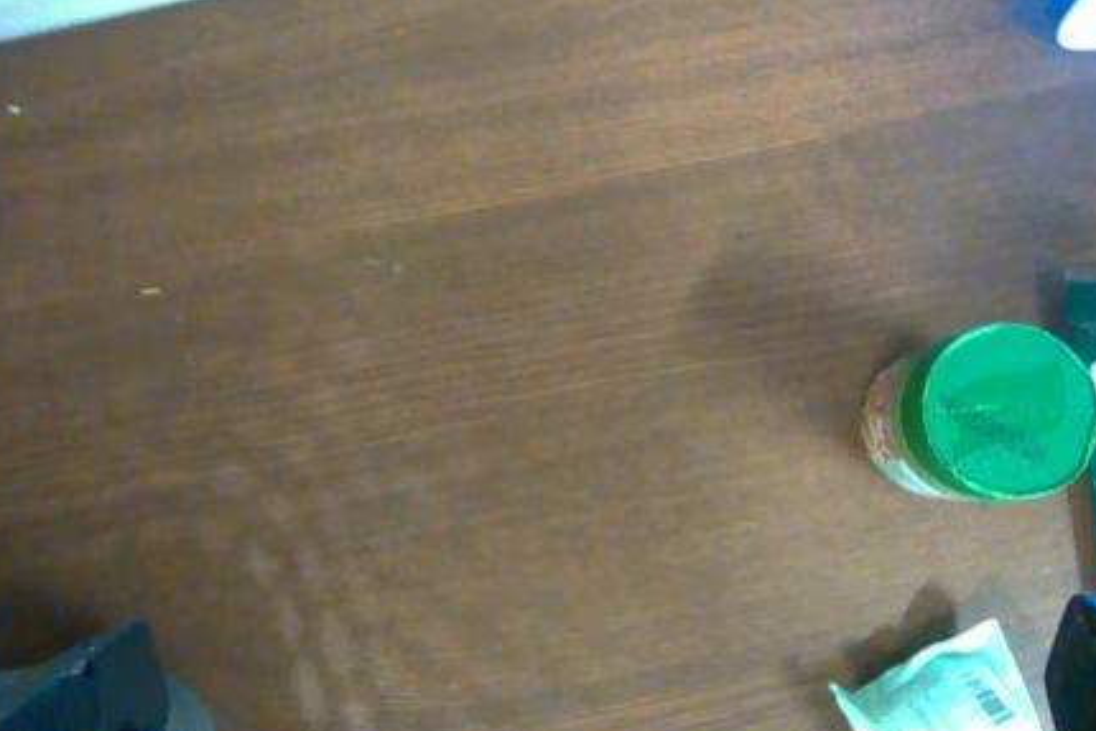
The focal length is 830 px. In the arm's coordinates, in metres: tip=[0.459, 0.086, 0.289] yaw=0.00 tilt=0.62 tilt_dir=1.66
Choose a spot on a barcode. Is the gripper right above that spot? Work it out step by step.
Barcode: at (982, 691)
Where the gripper would land: (623, 547)
Error right in the picture ≈ 0.151 m
Error up in the picture ≈ -0.056 m
Picture right, in the arm's axes = (cos(yaw), sin(yaw)) = (cos(0.00), sin(0.00)) = (1.000, 0.000)
Picture up, in the arm's axes = (-sin(yaw), cos(yaw)) = (0.000, 1.000)
Move = error right × picture right + error up × picture up = 0.151 × (1.000, 0.000) + (-0.056) × (0.000, 1.000) = (0.151, -0.056) m
Goal = tip + move = (0.459, 0.086) + (0.151, -0.056) = (0.610, 0.030) m
Distance to move = √(0.151² + (-0.056)²) = 0.161 m
Lined up (within 0.02 m)? 0.161 ≥ 0.02, so no
